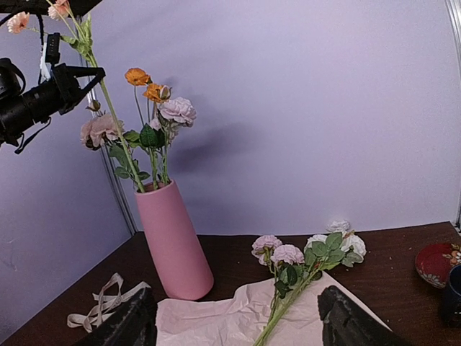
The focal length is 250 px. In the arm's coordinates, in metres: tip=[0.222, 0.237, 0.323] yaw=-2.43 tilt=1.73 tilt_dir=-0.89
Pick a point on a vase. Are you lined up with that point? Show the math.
Vase: at (178, 256)
Spot straight below the gripper: below the picture
Offset right in the picture ≈ -0.161 m
Offset up in the picture ≈ 0.332 m
Picture right, in the arm's axes = (cos(yaw), sin(yaw)) = (cos(-2.43), sin(-2.43)) = (-0.757, -0.653)
Picture up, in the arm's axes = (-sin(yaw), cos(yaw)) = (0.653, -0.757)
Move = offset right * picture right + offset up * picture up = -0.161 * (-0.757, -0.653) + 0.332 * (0.653, -0.757) = (0.339, -0.146) m
Target = tip + move = (0.222, 0.237) + (0.339, -0.146) = (0.561, 0.091) m
Length of the move = sqrt(0.339^2 + (-0.146)^2) = 0.369 m
Lined up (within 0.02 m)? 0.369 >= 0.02, so no
